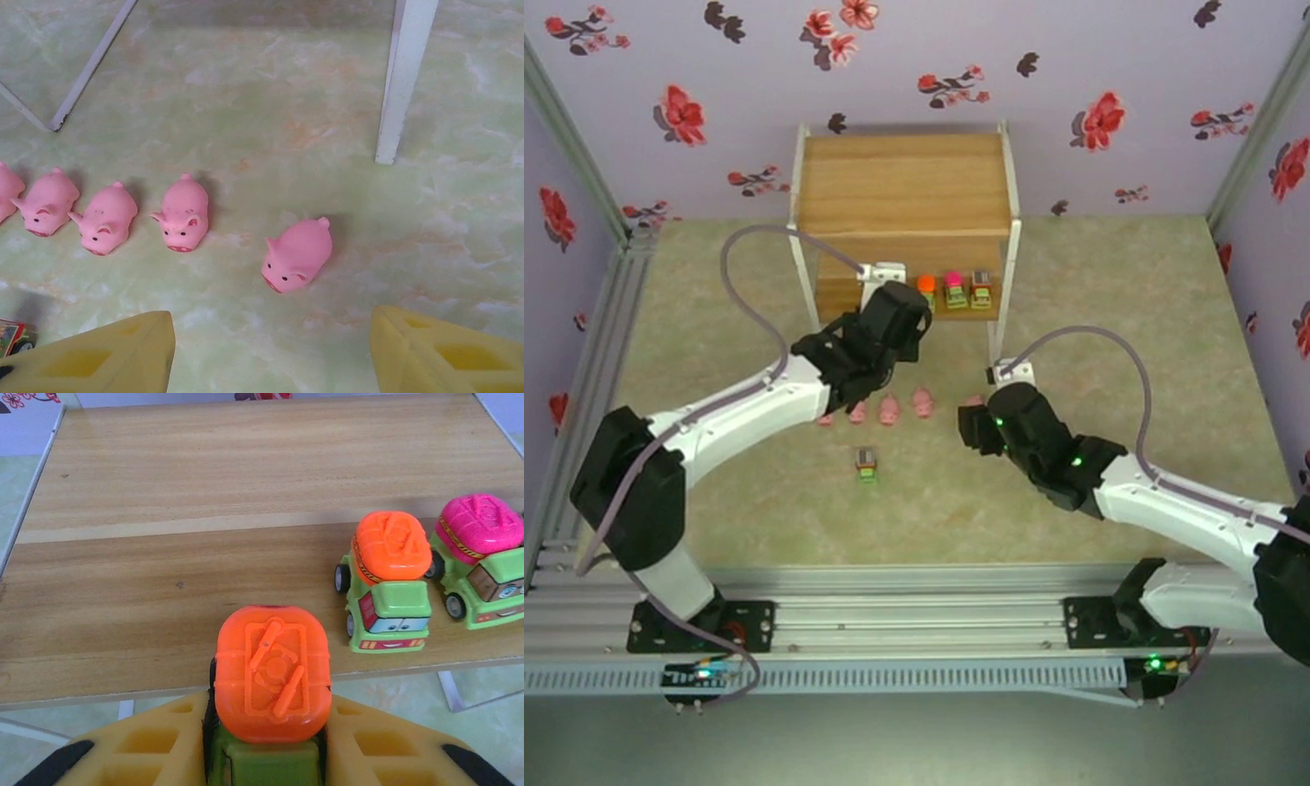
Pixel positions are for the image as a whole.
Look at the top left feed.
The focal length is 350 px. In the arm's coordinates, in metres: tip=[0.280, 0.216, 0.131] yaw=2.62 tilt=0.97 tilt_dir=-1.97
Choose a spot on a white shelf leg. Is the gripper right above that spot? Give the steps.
White shelf leg: pixel (406, 71)
Spot straight below the gripper: (308, 358)
Error right in the image ≈ 0.062 m
Error up in the image ≈ 0.113 m
Image right, in the arm's axes = (cos(yaw), sin(yaw)) = (cos(2.62), sin(2.62)) = (-0.867, 0.498)
Image up, in the arm's axes = (-sin(yaw), cos(yaw)) = (-0.498, -0.867)
Move = error right · image right + error up · image up = 0.062 · (-0.867, 0.498) + 0.113 · (-0.498, -0.867) = (-0.110, -0.067) m
New position = tip + move = (0.280, 0.216) + (-0.110, -0.067) = (0.170, 0.149) m
Length of the move = √((-0.110)² + (-0.067)²) = 0.129 m
Lined up (within 0.02 m)? 0.129 ≥ 0.02, so no
